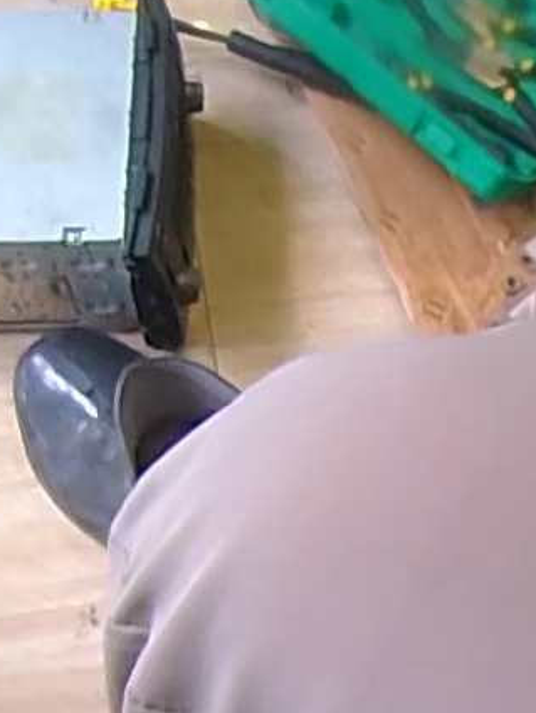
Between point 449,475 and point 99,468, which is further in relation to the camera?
point 99,468

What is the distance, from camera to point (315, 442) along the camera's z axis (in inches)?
5.31

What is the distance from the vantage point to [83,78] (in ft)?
2.136

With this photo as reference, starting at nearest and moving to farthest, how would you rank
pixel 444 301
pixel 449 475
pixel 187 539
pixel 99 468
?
pixel 449 475, pixel 187 539, pixel 99 468, pixel 444 301

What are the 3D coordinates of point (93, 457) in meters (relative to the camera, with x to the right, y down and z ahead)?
(-0.104, 0.060, 0.611)

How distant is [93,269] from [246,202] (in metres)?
0.167

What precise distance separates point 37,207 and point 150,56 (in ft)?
0.418

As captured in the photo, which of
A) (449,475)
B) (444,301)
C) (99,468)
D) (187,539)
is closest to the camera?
(449,475)

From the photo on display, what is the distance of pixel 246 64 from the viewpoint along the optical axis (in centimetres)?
79.2

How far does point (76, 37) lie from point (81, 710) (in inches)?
16.37

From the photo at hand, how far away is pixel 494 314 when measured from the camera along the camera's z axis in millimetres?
717

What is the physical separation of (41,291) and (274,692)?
54.0cm

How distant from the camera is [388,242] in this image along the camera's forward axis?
2.365 feet

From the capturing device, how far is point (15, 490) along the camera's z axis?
0.641 metres

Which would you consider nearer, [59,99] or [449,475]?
[449,475]

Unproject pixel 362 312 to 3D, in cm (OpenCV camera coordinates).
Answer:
(6.5, -3.0, 70.8)

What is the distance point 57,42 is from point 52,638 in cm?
37.3

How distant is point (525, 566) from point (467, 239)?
64.1 centimetres

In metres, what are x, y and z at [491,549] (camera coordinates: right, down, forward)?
(0.026, 0.023, 0.119)

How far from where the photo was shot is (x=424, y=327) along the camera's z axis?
707mm

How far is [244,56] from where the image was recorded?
2.569 ft

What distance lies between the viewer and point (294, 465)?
0.440 feet

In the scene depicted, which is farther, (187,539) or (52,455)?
(52,455)
